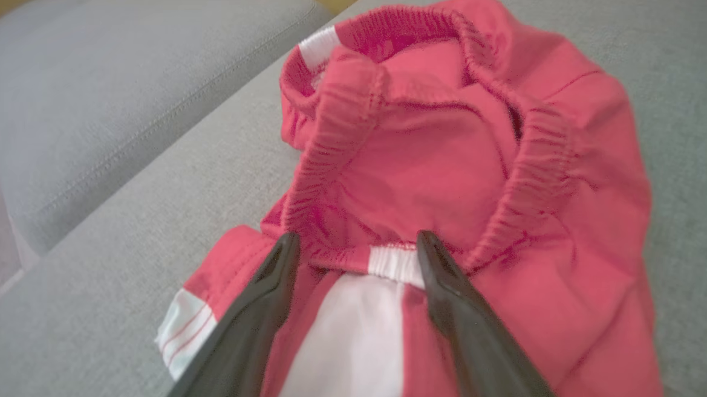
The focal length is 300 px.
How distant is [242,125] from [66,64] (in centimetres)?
53.9

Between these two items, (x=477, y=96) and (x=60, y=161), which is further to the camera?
(x=60, y=161)

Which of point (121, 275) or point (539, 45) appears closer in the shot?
point (539, 45)

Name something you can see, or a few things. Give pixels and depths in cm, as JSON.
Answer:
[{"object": "garment", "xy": [441, 150], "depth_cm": 9.5}]

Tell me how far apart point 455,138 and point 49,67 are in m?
0.78

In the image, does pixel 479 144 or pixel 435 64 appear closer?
pixel 479 144

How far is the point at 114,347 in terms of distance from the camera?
136mm

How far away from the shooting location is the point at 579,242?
9.2cm

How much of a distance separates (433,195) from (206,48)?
460 millimetres

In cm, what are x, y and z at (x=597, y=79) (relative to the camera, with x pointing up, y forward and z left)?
(4.5, 10.9, -9.2)

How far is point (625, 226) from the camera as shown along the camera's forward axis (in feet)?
0.30

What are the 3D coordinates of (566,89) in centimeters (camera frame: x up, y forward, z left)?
(4.1, 11.0, -8.0)

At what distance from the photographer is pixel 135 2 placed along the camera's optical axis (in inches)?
27.24

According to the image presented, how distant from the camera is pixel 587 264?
8.9 cm

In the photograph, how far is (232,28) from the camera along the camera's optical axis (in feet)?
1.48

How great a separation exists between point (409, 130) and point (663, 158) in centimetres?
13.8

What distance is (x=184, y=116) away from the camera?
1.287 ft

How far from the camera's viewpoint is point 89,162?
34.9cm
